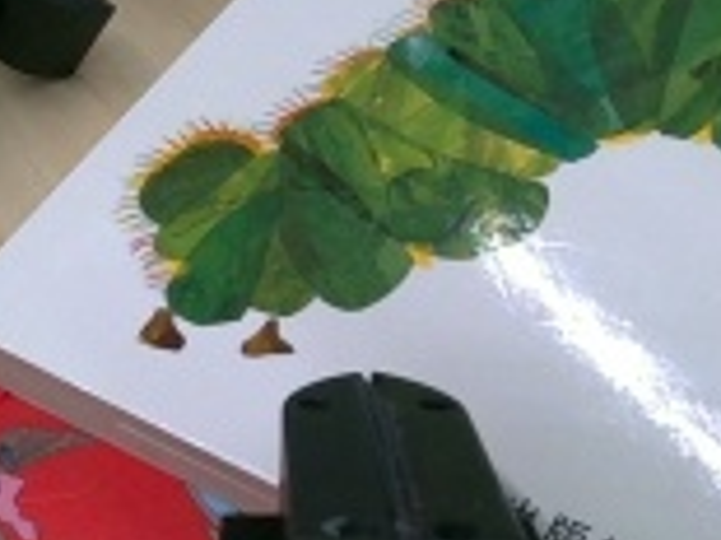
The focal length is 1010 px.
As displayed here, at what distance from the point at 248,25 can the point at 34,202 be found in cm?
5.2

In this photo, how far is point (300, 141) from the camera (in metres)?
0.154

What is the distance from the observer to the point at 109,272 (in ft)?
0.466

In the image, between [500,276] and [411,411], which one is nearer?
[411,411]

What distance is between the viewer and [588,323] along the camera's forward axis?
0.119 metres

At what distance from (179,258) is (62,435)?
0.100ft

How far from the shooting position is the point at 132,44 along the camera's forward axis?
0.215 metres

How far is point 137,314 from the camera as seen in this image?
136 millimetres

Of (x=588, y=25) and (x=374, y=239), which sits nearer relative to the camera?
(x=374, y=239)

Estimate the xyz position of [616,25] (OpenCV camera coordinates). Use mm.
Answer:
(37, -36, 159)

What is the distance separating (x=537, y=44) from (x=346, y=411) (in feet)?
0.286

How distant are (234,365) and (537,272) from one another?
1.57 inches

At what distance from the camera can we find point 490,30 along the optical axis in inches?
6.42

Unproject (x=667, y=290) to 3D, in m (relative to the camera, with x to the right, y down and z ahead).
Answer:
(0.037, 0.003, 0.128)

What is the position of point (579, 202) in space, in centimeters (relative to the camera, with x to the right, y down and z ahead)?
(2.8, -0.9, 13.9)

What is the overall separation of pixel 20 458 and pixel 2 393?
1.3 cm

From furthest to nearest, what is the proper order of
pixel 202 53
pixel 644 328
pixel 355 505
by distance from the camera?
pixel 202 53 > pixel 644 328 > pixel 355 505

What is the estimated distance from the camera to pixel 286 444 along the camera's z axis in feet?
0.278

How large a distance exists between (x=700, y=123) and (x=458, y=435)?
0.253 feet

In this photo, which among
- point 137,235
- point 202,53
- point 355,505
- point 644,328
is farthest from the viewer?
point 202,53

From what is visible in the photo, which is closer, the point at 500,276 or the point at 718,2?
the point at 500,276

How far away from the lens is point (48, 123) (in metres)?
0.202

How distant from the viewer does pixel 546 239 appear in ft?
0.443
